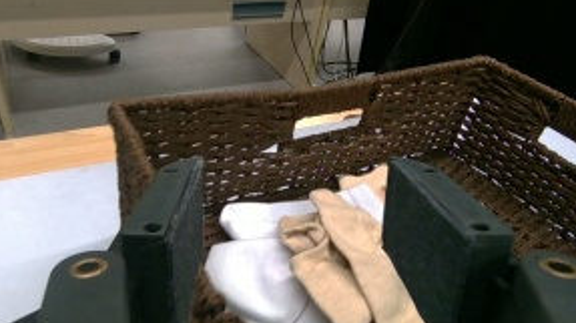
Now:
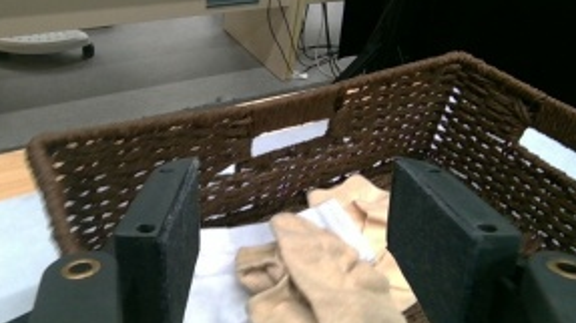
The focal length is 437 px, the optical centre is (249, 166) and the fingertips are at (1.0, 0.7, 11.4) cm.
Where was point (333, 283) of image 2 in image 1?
[368, 249]
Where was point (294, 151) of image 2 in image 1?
[330, 137]
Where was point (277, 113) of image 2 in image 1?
[319, 99]
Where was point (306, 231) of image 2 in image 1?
[342, 205]
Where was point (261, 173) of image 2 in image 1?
[300, 155]
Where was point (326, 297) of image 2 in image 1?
[362, 258]
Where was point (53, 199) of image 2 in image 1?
[136, 149]
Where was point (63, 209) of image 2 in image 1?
[145, 157]
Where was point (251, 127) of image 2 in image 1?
[296, 110]
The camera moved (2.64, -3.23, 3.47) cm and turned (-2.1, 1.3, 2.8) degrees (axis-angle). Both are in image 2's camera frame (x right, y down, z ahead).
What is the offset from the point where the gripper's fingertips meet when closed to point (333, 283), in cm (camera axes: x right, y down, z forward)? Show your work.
In image 1: (368, 249)
Lens distortion: small
Without the rotation = (368, 249) rotated by (2.1, -1.3, -2.8) degrees = (360, 226)
Shift in y = 226 − 283 = -57 px
Pixels from centre = 226 − 166 = 60 px
Depth = (focal length × move down − pixels from centre × move ahead) / shift = (437 × (-3.23) − 60 × 3.47) / (-57) = (-1411.51 − 208.2) / (-57) = -1619.71 / (-57) = 28.4 cm
Right of the camera = (x − centre x) × depth / focal length = (333 − 249) × 28.4 / 437 = 5.5 cm
Down from the camera = (y − centre y) × depth / focal length = (283 − 166) × 28.4 / 437 = 7.6 cm
Offset = (right, down, depth) − fingertips = (5.5, 7.6, 28.4) − (1.0, 0.7, 11.4) = (4.5, 6.9, 17.0) cm
Between the fingers? no
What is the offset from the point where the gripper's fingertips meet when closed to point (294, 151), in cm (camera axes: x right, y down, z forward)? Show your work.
In image 1: (330, 137)
Lens distortion: small
Without the rotation = (330, 137) rotated by (2.1, -1.3, -2.8) degrees = (318, 117)
Shift in y = 117 − 151 = -34 px
Pixels from centre = 117 − 166 = -49 px
Depth = (focal length × move down − pixels from centre × move ahead) / shift = (437 × (-3.23) − (-49) × 3.47) / (-34) = (-1411.51 − (-170.03)) / (-34) = -1241.48 / (-34) = 36.5 cm
Right of the camera = (x − centre x) × depth / focal length = (294 − 249) × 36.5 / 437 = 3.8 cm
Down from the camera = (y − centre y) × depth / focal length = (151 − 166) × 36.5 / 437 = -1.3 cm
Offset = (right, down, depth) − fingertips = (3.8, -1.3, 36.5) − (1.0, 0.7, 11.4) = (2.8, -2.0, 25.1) cm
Between the fingers? no
